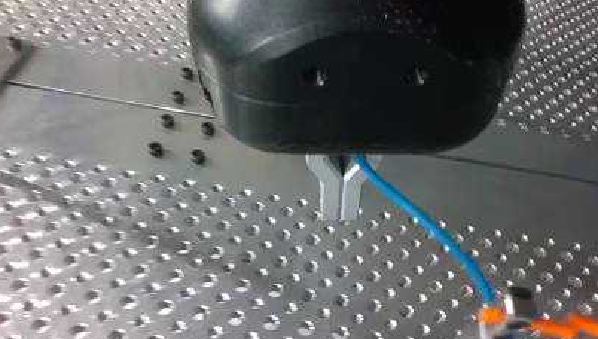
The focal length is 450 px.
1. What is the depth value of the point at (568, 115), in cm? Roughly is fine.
43 centimetres
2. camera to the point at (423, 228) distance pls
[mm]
315 millimetres
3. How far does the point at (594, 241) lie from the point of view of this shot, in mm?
328 millimetres
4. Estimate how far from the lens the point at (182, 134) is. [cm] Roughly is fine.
34 centimetres
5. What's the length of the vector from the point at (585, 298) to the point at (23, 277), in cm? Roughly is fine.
35 centimetres
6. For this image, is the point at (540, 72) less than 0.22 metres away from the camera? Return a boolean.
False
